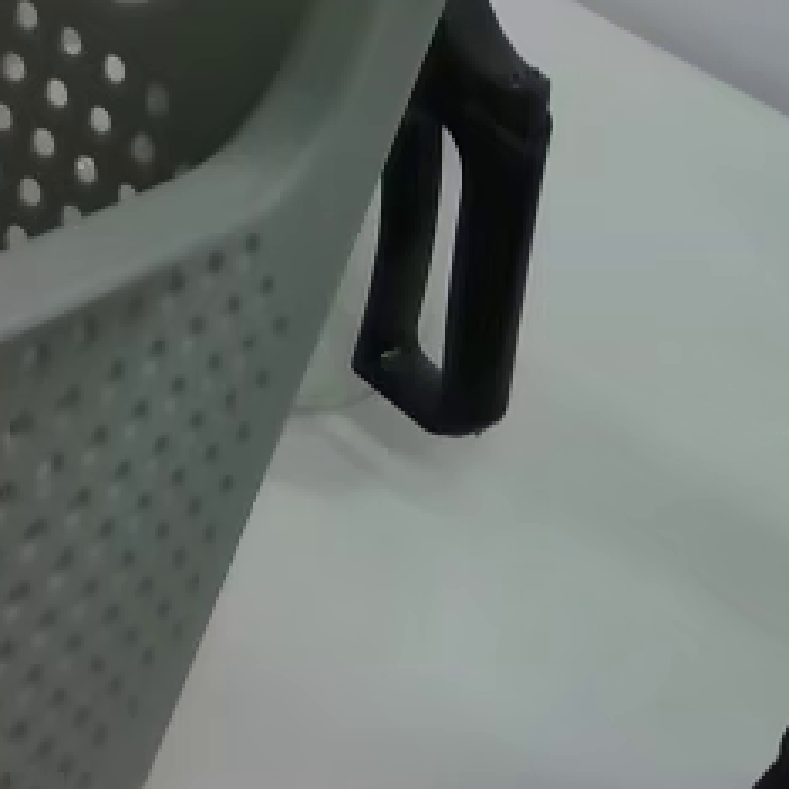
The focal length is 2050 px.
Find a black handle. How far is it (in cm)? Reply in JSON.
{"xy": [480, 99], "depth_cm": 47.4}
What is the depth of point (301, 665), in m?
0.445
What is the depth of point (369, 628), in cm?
46.4
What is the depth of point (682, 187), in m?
0.770
